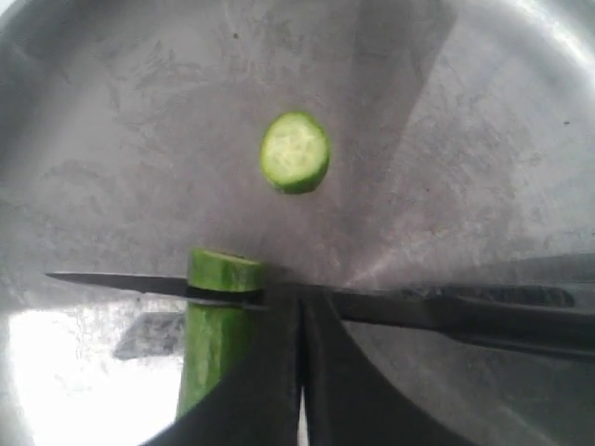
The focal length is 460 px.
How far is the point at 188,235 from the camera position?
0.14 metres

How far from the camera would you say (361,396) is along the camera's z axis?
7.1 centimetres

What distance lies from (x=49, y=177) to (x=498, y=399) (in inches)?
6.08

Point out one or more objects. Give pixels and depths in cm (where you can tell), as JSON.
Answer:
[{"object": "steel plate", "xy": [465, 112], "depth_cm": 15.3}, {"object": "cucumber", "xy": [216, 345]}, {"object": "loose round slice", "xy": [295, 151], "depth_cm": 13.6}, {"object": "black knife", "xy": [408, 310], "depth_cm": 14.5}]

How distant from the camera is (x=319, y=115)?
0.482 feet

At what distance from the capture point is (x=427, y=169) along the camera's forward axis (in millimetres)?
149

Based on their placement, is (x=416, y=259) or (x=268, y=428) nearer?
(x=268, y=428)

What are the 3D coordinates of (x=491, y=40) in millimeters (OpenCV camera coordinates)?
(66, -55, 155)

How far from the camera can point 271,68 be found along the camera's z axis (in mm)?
146

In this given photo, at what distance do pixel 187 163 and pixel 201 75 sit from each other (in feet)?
0.09

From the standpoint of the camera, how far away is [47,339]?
13.4 centimetres

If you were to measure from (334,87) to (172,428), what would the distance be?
0.11 m

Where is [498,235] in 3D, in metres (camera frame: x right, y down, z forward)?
(0.066, 0.011, 0.149)

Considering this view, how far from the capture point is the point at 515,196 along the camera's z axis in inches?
5.96

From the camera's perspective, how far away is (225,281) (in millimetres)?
126

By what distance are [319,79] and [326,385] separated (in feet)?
0.33

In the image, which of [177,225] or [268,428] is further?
[177,225]
